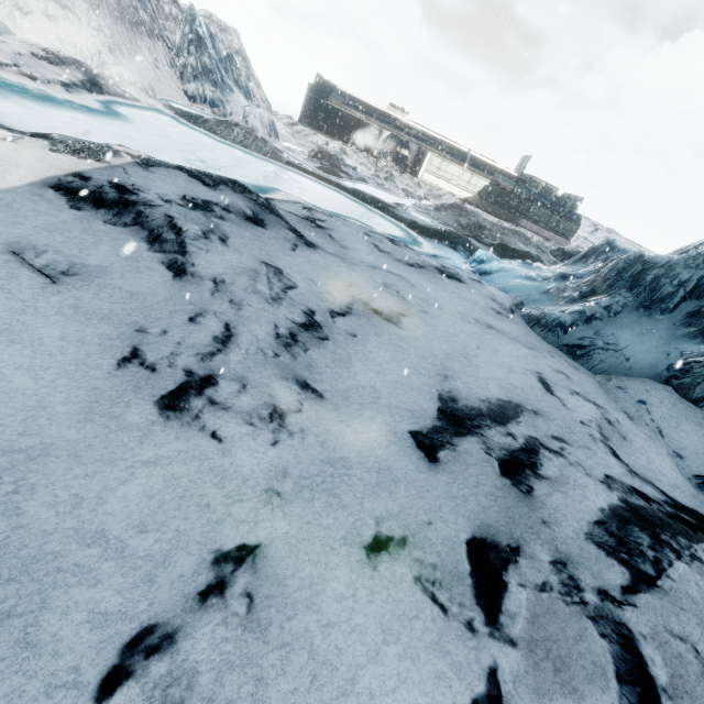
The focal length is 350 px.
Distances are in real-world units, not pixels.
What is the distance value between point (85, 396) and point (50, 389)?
273 mm

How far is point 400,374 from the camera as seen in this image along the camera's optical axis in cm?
548

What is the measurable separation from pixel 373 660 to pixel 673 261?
13283mm

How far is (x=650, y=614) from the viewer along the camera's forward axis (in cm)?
297

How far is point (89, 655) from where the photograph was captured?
5.78 ft

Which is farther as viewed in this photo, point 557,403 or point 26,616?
point 557,403

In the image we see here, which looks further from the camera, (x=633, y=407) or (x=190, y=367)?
(x=633, y=407)

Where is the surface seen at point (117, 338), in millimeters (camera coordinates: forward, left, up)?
(3748, 2501, 146)

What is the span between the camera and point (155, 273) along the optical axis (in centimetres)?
484

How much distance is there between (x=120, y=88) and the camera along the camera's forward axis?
16203 mm

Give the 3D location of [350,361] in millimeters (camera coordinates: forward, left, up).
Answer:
(5180, 24, -138)

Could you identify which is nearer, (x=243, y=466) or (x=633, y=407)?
(x=243, y=466)

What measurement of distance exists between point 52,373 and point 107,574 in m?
2.00

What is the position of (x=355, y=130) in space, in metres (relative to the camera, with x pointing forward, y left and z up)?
(36.88, -0.40, 23.22)

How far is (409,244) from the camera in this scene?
14.8 metres

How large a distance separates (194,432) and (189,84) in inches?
1157

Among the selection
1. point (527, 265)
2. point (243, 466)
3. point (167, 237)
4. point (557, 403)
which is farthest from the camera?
point (527, 265)

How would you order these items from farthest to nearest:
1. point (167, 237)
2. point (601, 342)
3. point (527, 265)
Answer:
point (527, 265) → point (601, 342) → point (167, 237)

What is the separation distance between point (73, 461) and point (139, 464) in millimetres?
426

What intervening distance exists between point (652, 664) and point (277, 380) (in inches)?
156

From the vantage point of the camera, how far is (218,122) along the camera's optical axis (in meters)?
17.6

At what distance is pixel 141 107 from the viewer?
1620 cm

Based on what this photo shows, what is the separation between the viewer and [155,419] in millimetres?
3068
